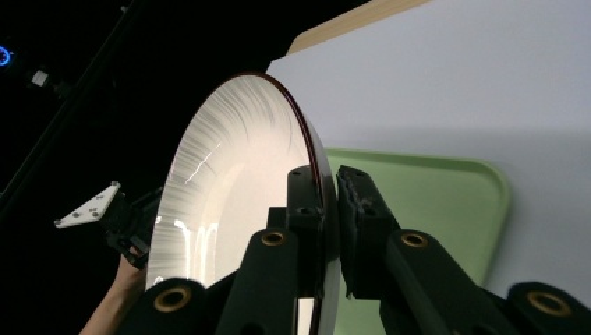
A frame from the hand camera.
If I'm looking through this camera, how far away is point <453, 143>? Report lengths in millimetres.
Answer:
269
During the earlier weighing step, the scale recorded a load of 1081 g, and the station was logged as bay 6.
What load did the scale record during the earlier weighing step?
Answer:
The scale recorded a load of 1081 g.
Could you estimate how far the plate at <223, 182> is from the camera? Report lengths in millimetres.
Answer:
201
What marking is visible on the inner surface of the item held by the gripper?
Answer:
Fine grey streaks radiate toward its rim.
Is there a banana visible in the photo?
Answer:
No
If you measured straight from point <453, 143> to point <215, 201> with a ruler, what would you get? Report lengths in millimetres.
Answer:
210
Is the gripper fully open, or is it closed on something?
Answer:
Closed on something
